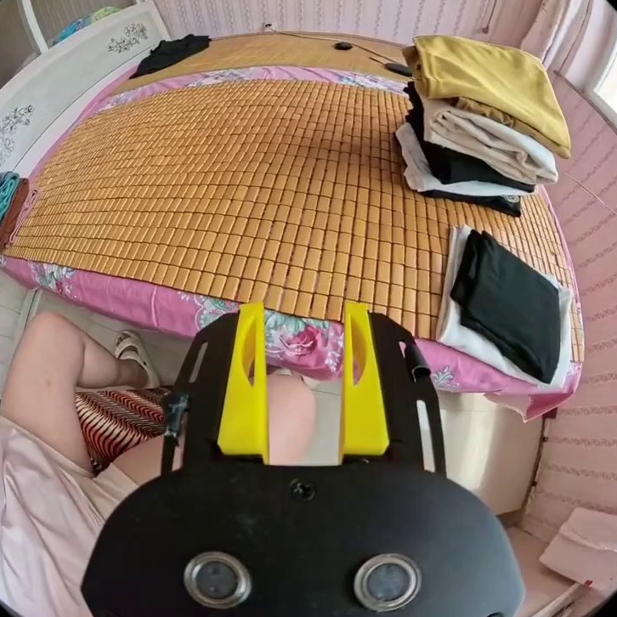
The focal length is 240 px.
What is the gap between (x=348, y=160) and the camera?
52.1 cm

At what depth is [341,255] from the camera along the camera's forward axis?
0.434 meters

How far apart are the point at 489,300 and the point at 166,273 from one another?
2.006ft

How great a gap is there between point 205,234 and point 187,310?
16.0 cm

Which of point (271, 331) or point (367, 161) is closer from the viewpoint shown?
point (271, 331)

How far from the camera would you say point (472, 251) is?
1.270ft

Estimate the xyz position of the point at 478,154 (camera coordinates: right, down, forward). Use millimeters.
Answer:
(324, -291, 328)

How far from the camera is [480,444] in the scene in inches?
33.61

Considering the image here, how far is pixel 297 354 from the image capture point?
0.412 meters

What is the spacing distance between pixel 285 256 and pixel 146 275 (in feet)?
0.949

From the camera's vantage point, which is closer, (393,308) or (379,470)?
(379,470)

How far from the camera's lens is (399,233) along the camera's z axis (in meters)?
0.450

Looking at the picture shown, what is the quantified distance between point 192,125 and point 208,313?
2.184 feet

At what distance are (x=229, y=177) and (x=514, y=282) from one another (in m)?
0.663

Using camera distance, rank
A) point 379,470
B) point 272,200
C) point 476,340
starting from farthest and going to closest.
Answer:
point 272,200 > point 476,340 > point 379,470

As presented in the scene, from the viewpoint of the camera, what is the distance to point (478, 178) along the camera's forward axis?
387 mm

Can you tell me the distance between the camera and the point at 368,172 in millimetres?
504

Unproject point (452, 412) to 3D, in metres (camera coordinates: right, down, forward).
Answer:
(0.651, 0.471, 0.905)

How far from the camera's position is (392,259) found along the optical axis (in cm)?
43.3

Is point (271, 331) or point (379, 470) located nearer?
point (379, 470)

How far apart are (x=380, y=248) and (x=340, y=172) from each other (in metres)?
0.220

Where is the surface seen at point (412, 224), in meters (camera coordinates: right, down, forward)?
(0.220, -0.175, 0.456)

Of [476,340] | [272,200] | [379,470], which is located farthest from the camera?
[272,200]
